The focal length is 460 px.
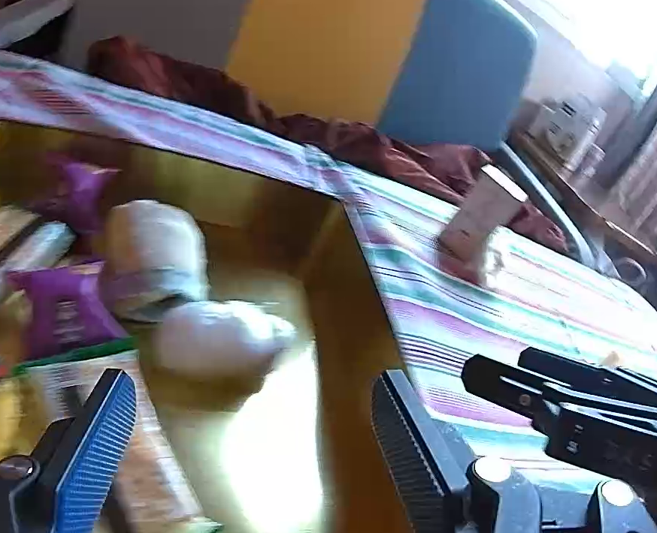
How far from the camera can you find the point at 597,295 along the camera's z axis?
2.238 feet

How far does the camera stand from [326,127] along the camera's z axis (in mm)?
574

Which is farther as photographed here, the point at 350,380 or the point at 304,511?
the point at 350,380

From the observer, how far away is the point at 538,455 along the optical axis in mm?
315

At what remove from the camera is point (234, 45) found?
89.4 centimetres

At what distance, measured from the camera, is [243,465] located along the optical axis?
213 mm

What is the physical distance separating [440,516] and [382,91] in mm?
1051

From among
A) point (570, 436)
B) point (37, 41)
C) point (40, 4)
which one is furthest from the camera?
point (37, 41)

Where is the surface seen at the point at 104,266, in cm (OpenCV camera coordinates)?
(-12.3, 0.1, 23.4)

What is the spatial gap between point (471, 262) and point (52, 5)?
849 millimetres

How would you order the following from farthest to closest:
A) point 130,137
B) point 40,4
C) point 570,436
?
1. point 40,4
2. point 130,137
3. point 570,436

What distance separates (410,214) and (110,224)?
35.6 cm

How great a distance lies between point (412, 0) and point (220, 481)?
3.460 ft

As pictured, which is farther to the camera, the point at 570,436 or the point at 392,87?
the point at 392,87

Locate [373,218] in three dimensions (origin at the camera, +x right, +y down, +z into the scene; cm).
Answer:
(4.5, -4.7, 45.5)

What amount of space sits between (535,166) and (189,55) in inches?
40.41

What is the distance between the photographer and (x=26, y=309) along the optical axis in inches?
7.43

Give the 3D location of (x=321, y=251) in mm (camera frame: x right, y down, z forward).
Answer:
(-5, -11, 358)

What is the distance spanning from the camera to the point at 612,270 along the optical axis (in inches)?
48.37

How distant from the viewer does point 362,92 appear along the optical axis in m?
1.008

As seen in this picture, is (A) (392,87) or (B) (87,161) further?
(A) (392,87)

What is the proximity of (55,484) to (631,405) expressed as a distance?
0.195 metres

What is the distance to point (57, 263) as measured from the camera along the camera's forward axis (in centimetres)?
24.3
